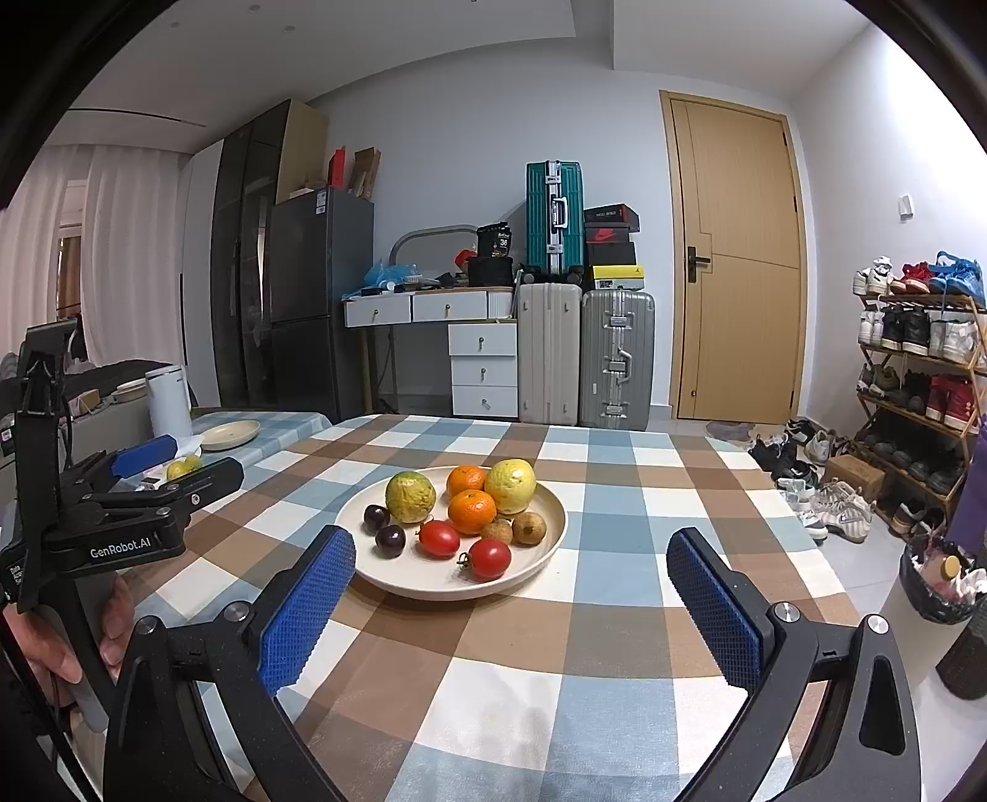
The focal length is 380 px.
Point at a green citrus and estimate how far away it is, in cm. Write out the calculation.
Pixel: (411, 497)
Edge pixels: (410, 471), (410, 524)
Span in pixels = 524 - 471 = 53 px
Real span ~ 4.7 cm
Distance = focal length * real span / span in pixels = 380 * 4.7 / 53 = 33.7 cm
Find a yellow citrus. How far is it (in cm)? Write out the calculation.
Pixel: (511, 486)
Edge pixels: (491, 496), (535, 474)
Span in pixels = sqrt((535 - 491)**2 + (496 - 474)**2) = 49 px
Real span ~ 4.5 cm
Distance = focal length * real span / span in pixels = 380 * 4.5 / 49 = 34.9 cm
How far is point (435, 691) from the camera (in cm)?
16.9
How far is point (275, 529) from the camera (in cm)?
31.4
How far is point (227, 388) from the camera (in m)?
2.327
